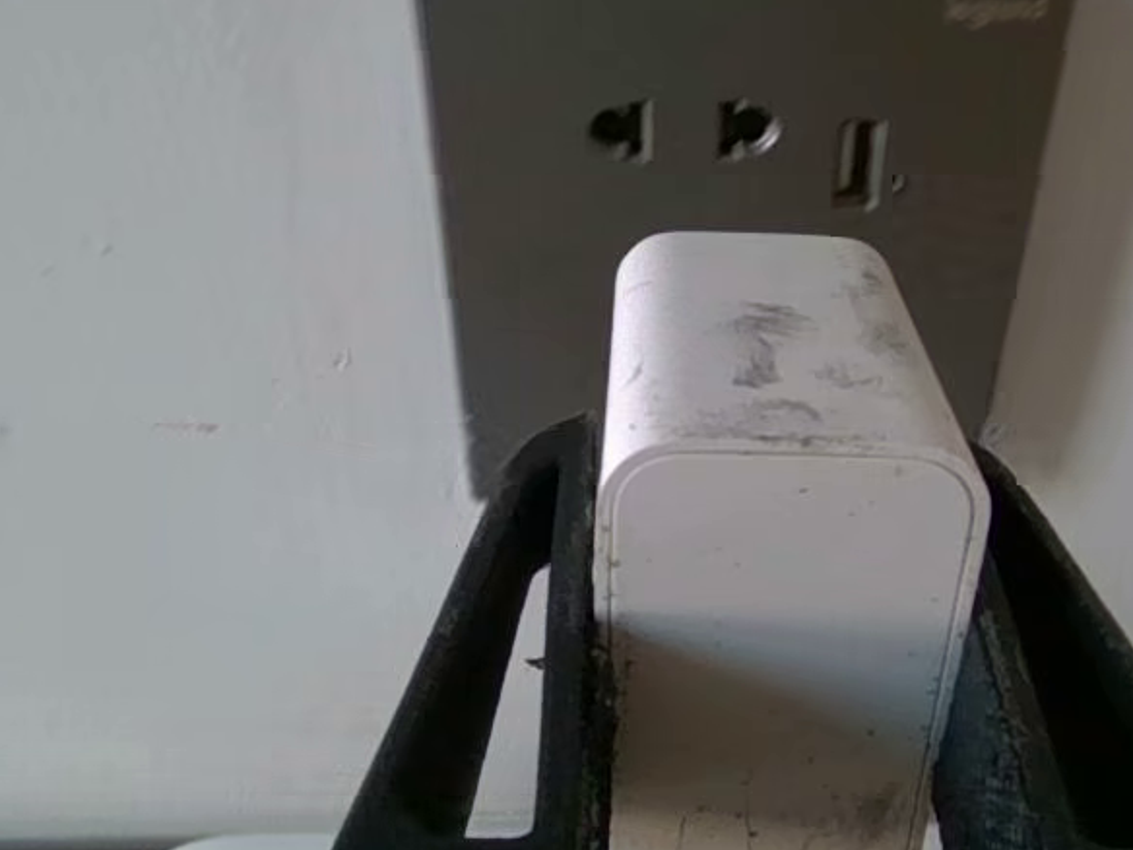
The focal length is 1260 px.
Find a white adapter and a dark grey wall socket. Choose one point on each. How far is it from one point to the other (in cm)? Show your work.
White adapter: at (794, 493), depth ≈ 8.8 cm
Dark grey wall socket: at (674, 90), depth ≈ 17.2 cm
Difference across the image ≈ 5.7 cm
Depth difference = 17.2 − 8.8 = 8.4 cm
Distance = √(difference across the image² + depth difference²) = √(5.7² + 8.4²) = 10.2 cm
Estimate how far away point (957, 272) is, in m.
0.192
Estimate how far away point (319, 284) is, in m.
0.202
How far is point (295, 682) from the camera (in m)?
0.254
